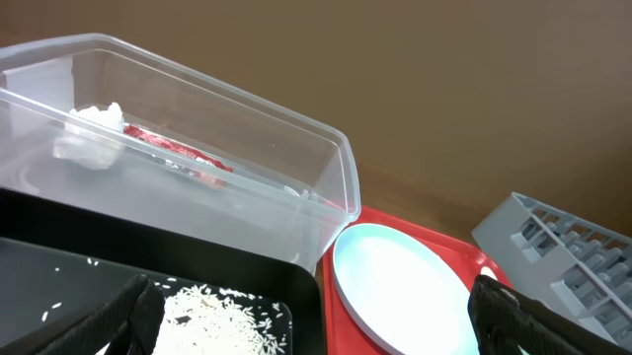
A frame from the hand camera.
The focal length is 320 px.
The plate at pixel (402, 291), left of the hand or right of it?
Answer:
Right.
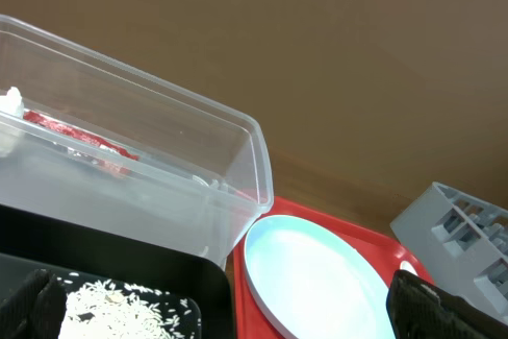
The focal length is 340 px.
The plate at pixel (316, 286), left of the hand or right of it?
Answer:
Right.
